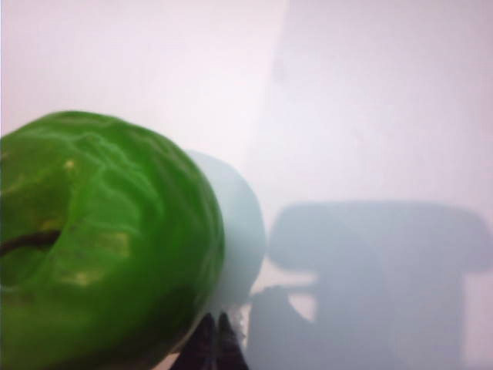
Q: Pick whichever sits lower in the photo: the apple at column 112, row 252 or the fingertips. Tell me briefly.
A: The fingertips are lower in the photo.
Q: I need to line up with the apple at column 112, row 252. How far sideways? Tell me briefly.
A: My estimate is 23 mm left.
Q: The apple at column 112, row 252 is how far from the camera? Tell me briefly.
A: 80 mm or so.
